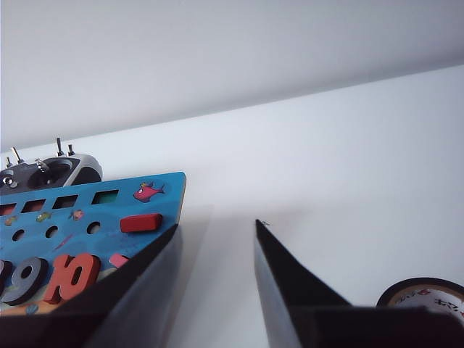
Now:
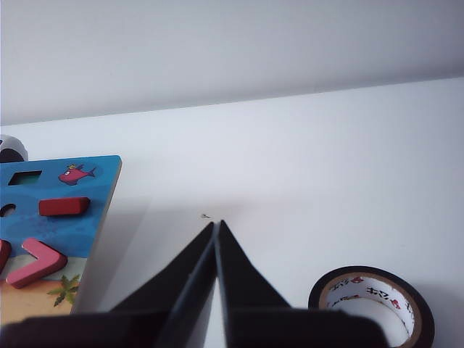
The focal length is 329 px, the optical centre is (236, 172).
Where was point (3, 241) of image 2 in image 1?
[93, 256]
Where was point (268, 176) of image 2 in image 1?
[325, 179]
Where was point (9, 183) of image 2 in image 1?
[92, 202]
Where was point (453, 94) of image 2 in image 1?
out of view
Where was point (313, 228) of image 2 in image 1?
[375, 234]
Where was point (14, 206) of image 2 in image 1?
[98, 224]
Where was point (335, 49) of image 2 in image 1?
[389, 35]
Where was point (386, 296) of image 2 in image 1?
[456, 308]
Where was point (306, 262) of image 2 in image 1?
[369, 270]
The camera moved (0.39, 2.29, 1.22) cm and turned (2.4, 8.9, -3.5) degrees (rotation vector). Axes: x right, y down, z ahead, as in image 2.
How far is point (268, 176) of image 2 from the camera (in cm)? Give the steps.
In image 1: (325, 179)
Lens distortion: small
With the camera's turn undone = (325, 179) rotated by (-2.4, -8.9, 3.5) degrees = (271, 196)
Disparity in y = 196 - 176 = 20 px
Pixels from centre = 196 - 172 = 24 px
Depth = (focal length × move down - pixels from centre × move ahead) / disparity = (329 × 2.29 - 24 × 1.22) / 20 = (753.41 - 29.28) / 20 = 724.13 / 20 = 36.2 cm
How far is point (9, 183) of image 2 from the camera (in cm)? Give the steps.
In image 1: (92, 202)
Lens distortion: small
With the camera's turn undone = (92, 202) rotated by (-2.4, -8.9, 3.5) degrees = (23, 208)
Disparity in y = 208 - 183 = 25 px
Pixels from centre = 208 - 172 = 36 px
Depth = (focal length × move down - pixels from centre × move ahead) / disparity = (329 × 2.29 - 36 × 1.22) / 25 = (753.41 - 43.92) / 25 = 709.49 / 25 = 28.4 cm
